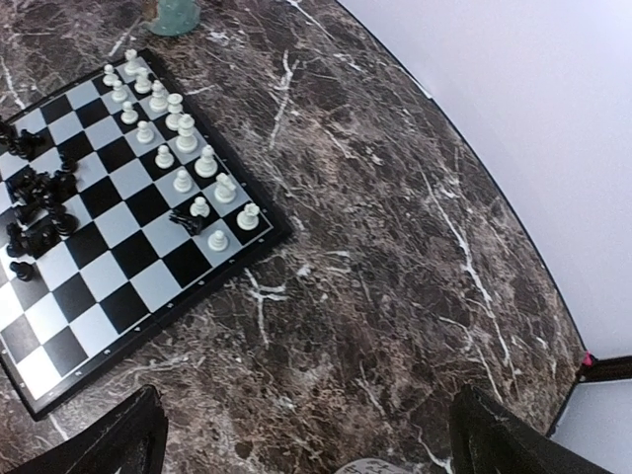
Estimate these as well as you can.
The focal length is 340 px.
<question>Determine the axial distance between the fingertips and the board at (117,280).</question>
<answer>approximately 14.0 cm</answer>
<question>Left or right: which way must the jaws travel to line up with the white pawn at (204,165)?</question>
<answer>left</answer>
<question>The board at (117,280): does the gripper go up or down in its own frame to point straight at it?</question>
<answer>down</answer>
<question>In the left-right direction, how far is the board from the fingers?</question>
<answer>left by 15.3 cm</answer>
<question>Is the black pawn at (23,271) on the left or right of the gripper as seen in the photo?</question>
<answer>left</answer>
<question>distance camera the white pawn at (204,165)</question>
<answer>approximately 28.4 cm</answer>
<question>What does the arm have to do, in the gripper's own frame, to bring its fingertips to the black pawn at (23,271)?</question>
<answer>left by 23.2 cm, down by 2.7 cm and forward by 11.3 cm</answer>
